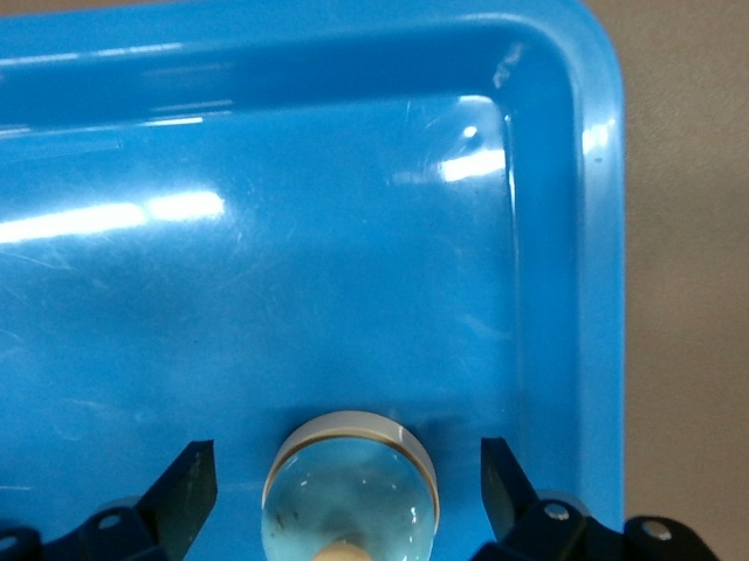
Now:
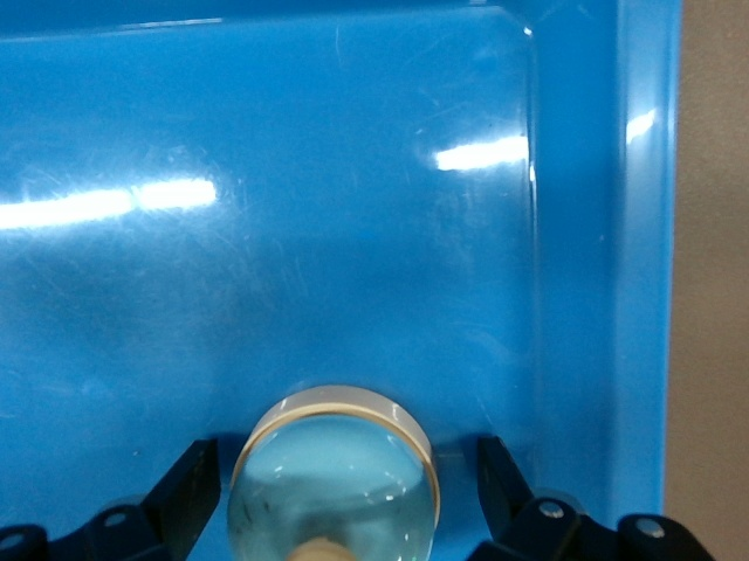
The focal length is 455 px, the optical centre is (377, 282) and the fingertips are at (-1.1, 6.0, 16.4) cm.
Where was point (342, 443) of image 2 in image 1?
[355, 462]
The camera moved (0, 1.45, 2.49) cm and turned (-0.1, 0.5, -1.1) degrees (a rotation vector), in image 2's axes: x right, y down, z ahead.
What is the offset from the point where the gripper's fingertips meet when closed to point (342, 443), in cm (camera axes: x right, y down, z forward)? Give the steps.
Same point in image 1: (355, 462)
Lens distortion: small
Corrected for the turn = (355, 462) rotated by (0.1, -0.5, 1.1) degrees = (348, 461)
Shift in y = 461 - 443 = 18 px
Pixels from centre = 461 - 282 = 179 px
Depth = (focal length · move down - pixels from centre · move ahead) / shift = (455 · 1.45 - 179 · 2.49) / 18 = (659.75 - 445.71) / 18 = 214.04 / 18 = 11.9 cm
Right of the camera = (x - centre x) · depth / focal length = (342 - 377) · 11.9 / 455 = -0.9 cm
Down from the camera = (y - centre y) · depth / focal length = (443 - 282) · 11.9 / 455 = 4.2 cm
Offset = (right, down, depth) - fingertips = (-0.9, 4.2, 11.9) - (-1.1, 6.0, 16.4) = (0.2, -1.8, -4.5) cm
Between the fingers? no
